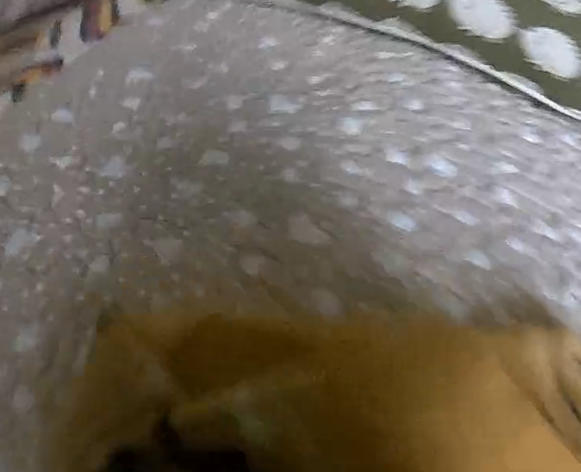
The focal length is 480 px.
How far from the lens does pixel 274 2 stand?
0.368 metres

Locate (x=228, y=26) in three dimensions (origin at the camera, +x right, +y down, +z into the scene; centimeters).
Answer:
(-3.9, -16.4, 34.5)

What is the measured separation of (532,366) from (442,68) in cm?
25.8

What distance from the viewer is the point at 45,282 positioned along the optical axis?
164mm

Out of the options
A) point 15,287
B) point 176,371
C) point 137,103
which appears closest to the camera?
point 176,371

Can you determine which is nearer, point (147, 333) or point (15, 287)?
point (147, 333)

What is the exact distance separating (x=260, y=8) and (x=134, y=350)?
13.36 inches

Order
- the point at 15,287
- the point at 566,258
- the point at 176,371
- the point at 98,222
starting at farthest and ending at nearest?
the point at 566,258
the point at 98,222
the point at 15,287
the point at 176,371

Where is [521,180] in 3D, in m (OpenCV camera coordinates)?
(0.140, -0.040, 0.265)

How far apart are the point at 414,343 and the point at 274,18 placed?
31.1 centimetres

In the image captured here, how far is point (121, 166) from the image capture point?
216 millimetres

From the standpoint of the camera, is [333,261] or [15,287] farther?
[333,261]

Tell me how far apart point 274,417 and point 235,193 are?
4.64 inches

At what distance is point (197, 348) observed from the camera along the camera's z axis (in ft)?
0.443

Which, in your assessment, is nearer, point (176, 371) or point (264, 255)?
point (176, 371)

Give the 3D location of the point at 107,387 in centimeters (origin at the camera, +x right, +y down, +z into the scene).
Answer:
(-5.2, 4.3, 12.5)

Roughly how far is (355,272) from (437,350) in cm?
6.0

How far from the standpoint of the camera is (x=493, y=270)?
20.9cm

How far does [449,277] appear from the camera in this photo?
200mm

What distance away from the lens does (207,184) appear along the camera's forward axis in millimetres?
214

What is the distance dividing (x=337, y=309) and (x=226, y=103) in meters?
0.144

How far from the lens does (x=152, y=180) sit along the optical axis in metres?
0.211

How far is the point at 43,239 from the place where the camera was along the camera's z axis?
17.9 cm
